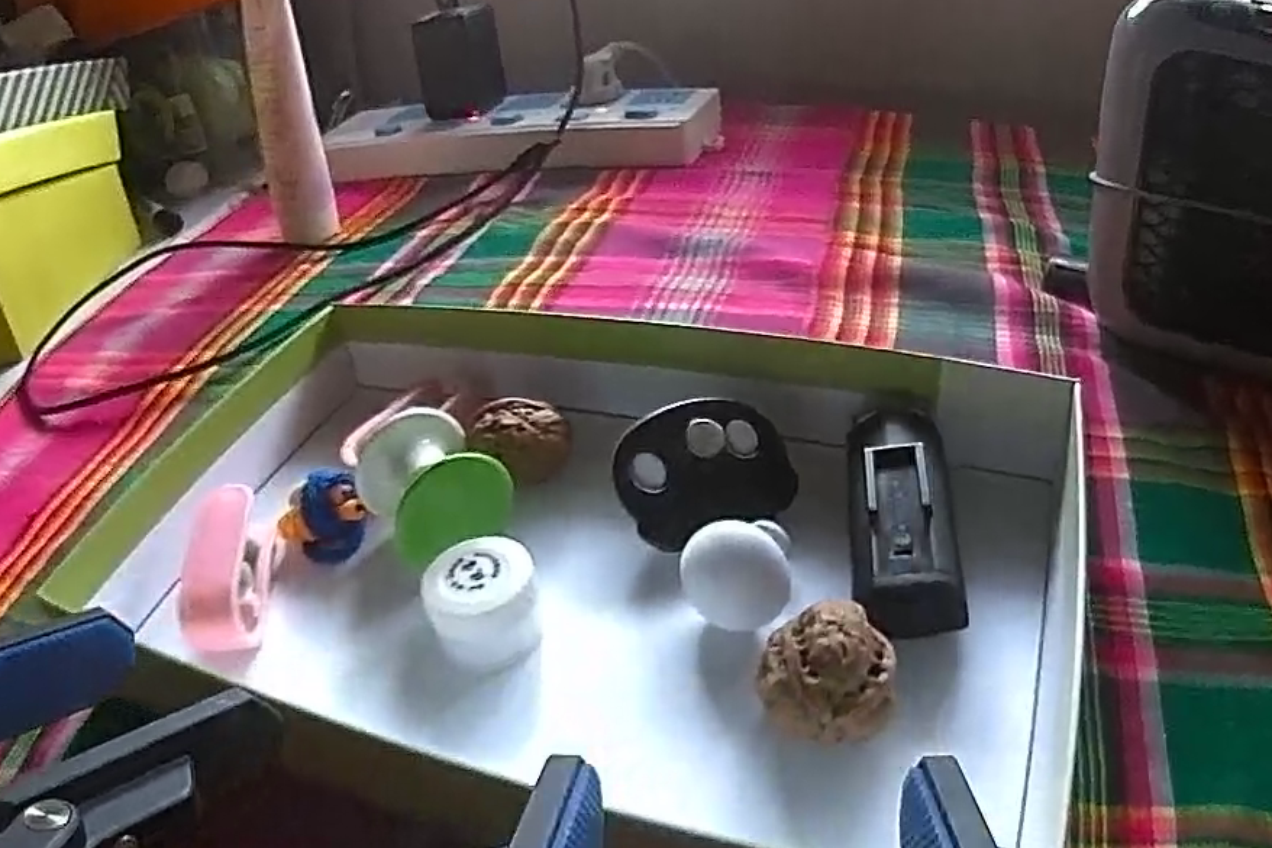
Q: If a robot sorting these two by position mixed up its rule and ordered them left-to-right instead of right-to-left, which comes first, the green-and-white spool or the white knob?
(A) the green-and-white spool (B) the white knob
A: (A)
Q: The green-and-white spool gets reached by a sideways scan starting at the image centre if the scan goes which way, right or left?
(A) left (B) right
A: (A)
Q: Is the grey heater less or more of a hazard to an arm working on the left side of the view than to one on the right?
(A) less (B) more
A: (A)
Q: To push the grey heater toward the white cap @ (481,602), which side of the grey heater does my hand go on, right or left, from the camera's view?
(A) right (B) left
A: (A)
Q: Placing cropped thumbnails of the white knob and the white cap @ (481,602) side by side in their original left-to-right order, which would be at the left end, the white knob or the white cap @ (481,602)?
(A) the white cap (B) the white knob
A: (A)
